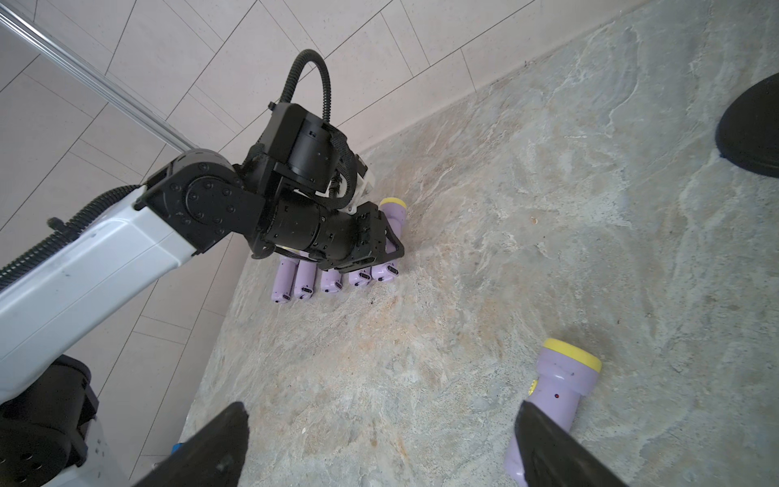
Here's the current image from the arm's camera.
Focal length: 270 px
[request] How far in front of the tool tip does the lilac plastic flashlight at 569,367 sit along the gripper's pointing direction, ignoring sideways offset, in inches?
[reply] 4.4 inches
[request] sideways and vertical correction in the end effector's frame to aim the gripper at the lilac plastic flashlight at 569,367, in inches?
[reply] 6.5 inches to the right, 3.8 inches down
